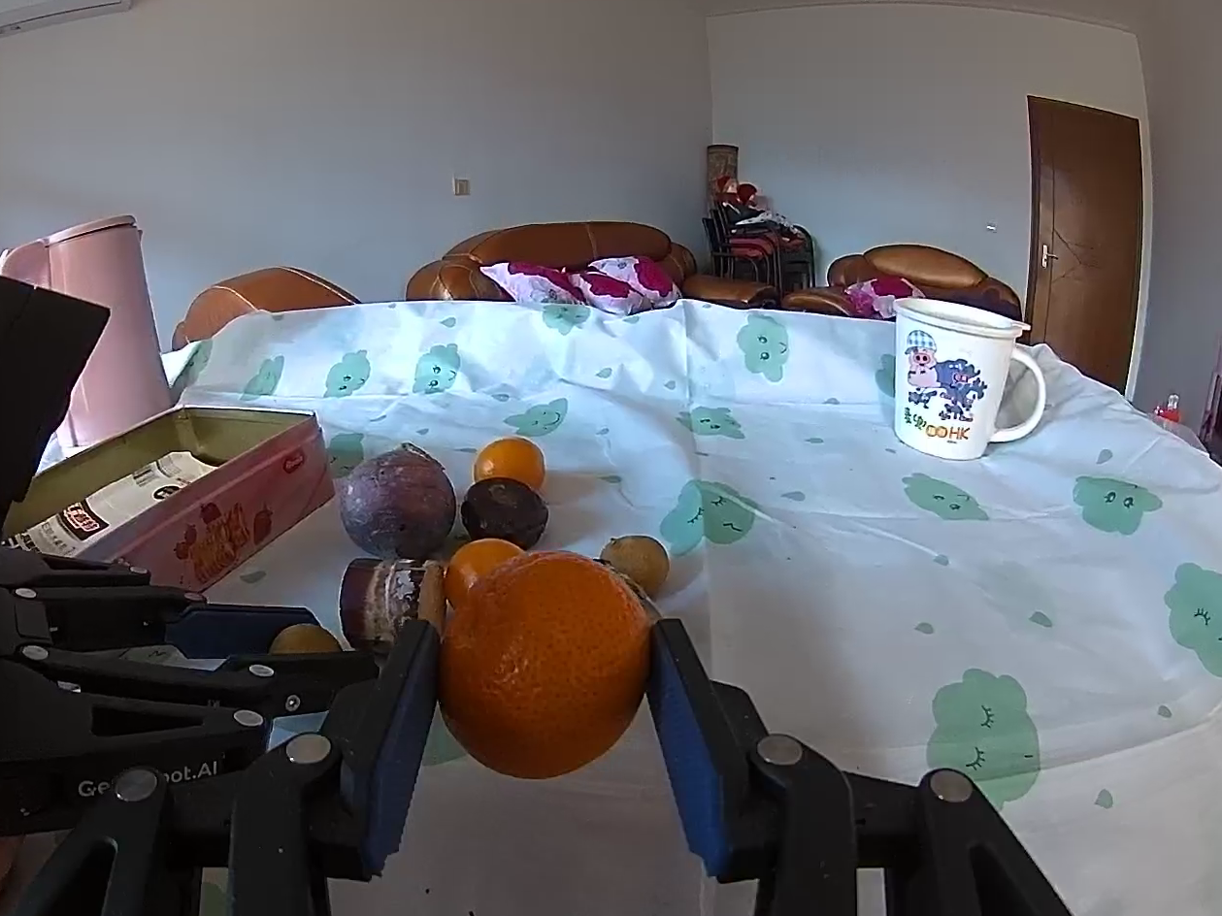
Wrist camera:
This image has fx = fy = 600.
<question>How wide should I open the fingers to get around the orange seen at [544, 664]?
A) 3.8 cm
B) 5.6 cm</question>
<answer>A</answer>
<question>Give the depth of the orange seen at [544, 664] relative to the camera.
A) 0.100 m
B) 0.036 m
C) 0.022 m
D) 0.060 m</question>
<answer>A</answer>
